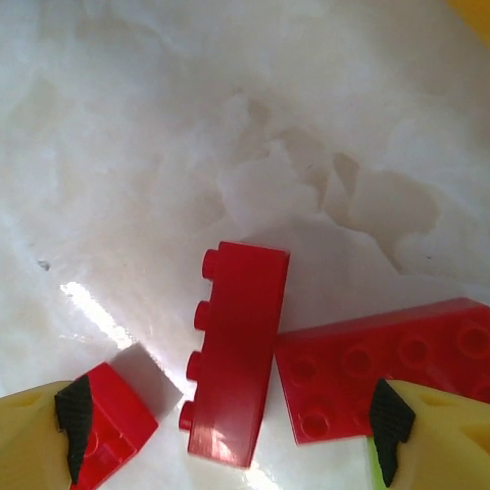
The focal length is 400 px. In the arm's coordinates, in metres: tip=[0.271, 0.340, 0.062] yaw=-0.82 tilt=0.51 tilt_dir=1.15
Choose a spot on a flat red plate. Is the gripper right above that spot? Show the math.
Flat red plate: pixel (390, 362)
Where the gripper would land: (244, 374)
Error right in the image ≈ 0.042 m
Error up in the image ≈ 0.002 m
Image right, in the arm's axes = (cos(yaw), sin(yaw)) = (cos(-0.82), sin(-0.82)) = (0.682, -0.731)
Image up, in the arm's axes = (-sin(yaw), cos(yaw)) = (0.731, 0.682)
Move = error right · image right + error up · image up = 0.042 · (0.682, -0.731) + 0.002 · (0.731, 0.682) = (0.030, -0.029) m
New position = tip + move = (0.271, 0.340) + (0.030, -0.029) = (0.301, 0.311) m
Length of the move = √(0.030² + (-0.029)²) = 0.042 m
Lined up (within 0.02 m)? 0.042 ≥ 0.02, so no
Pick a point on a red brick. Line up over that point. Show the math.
Red brick: pixel (237, 352)
Where the gripper would land: (244, 374)
Error right in the image ≈ -0.002 m
Error up in the image ≈ 0.006 m
Image right, in the arm's axes = (cos(yaw), sin(yaw)) = (cos(-0.82), sin(-0.82)) = (0.682, -0.731)
Image up, in the arm's axes = (-sin(yaw), cos(yaw)) = (0.731, 0.682)
Move = error right · image right + error up · image up = -0.002 · (0.682, -0.731) + 0.006 · (0.731, 0.682) = (0.003, 0.006) m
New position = tip + move = (0.271, 0.340) + (0.003, 0.006) = (0.274, 0.346) m
Length of the move = √(0.003² + 0.006²) = 0.007 m
Lined up before the move (within 0.02 m)? 0.007 < 0.02, so yes
